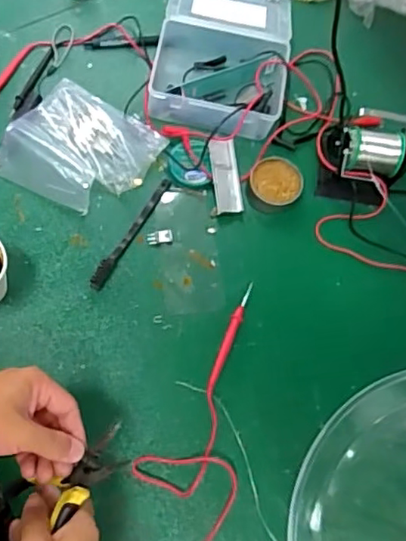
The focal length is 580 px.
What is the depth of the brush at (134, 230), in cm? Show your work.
Edge pixels: (166, 178), (92, 289)
Actual size across the line of sight ~ 16.1 cm
Size in the image = sqrt((166 - 92)**2 + (289 - 178)**2) = 133 px
Distance = focal length * actual size / size in the image = 580 * 16.1 / 133 = 70.2 cm
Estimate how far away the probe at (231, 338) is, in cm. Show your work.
Edge pixels: (250, 283), (208, 395)
Actual size across the line of sight ~ 13.8 cm
Size in the image = sqrt((250 - 208)**2 + (395 - 283)**2) = 120 px
Distance = focal length * actual size / size in the image = 580 * 13.8 / 120 = 66.7 cm
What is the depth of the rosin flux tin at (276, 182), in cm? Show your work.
Edge pixels: (248, 182), (303, 182)
Actual size across the line of sight ~ 6.9 cm
Size in the image = 303 - 248 = 55 px
Distance = focal length * actual size / size in the image = 580 * 6.9 / 55 = 72.8 cm
